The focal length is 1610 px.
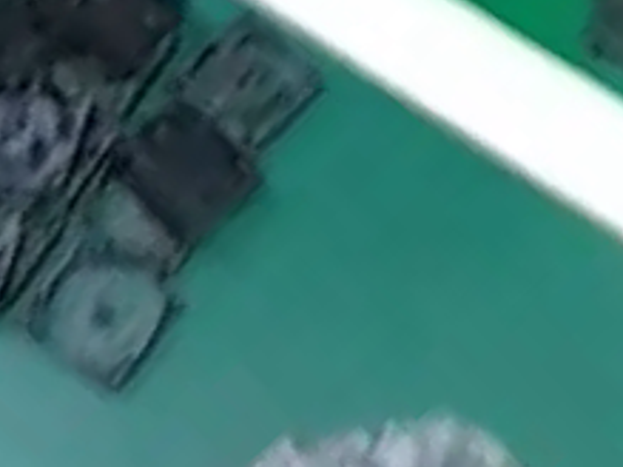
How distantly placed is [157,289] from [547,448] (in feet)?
0.49

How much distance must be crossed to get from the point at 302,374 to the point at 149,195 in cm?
8.4

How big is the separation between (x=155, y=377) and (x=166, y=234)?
0.173 feet

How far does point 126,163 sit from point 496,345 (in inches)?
5.69

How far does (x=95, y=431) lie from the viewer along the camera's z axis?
21.77 inches

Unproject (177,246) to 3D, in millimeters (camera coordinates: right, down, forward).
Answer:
(-45, 4, 541)

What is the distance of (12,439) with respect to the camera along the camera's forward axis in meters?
0.55

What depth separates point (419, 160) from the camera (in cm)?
56.0

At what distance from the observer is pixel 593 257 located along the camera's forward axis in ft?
1.85

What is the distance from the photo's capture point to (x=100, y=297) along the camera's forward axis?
53.3cm

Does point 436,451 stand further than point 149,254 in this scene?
No

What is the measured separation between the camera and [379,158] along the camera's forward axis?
560 mm

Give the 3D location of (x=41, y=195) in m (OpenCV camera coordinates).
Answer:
(-0.090, -0.013, 0.535)

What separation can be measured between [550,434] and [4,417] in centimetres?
19.0

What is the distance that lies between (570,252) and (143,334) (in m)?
0.15

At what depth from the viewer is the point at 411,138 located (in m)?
0.56

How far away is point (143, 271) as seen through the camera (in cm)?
53.7

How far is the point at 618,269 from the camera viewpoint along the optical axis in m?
0.56

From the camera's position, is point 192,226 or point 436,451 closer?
point 436,451

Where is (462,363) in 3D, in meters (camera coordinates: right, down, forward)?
(0.053, 0.046, 0.571)
